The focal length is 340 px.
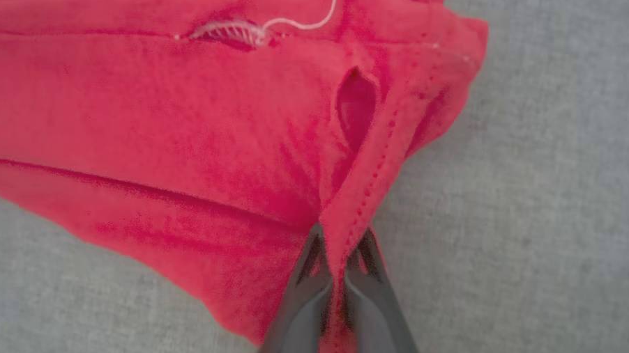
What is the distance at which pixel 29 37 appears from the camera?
0.358 feet

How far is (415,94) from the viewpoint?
0.084 m

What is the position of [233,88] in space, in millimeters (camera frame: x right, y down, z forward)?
(-23, -26, 100)

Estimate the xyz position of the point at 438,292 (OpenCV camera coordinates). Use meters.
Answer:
(0.036, 0.034, 0.098)

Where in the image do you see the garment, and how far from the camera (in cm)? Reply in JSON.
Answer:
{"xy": [178, 122], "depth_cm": 10.3}

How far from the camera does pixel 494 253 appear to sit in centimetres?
9.7

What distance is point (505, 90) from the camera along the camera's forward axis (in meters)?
0.099

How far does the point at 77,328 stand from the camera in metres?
0.114

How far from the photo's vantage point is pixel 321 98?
91 mm

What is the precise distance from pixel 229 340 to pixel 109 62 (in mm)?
93

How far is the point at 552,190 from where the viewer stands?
0.315 ft

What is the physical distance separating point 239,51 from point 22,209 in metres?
0.088

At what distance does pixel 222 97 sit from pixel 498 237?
9.0cm

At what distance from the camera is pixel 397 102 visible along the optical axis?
0.084 meters

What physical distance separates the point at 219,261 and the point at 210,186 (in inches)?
0.86
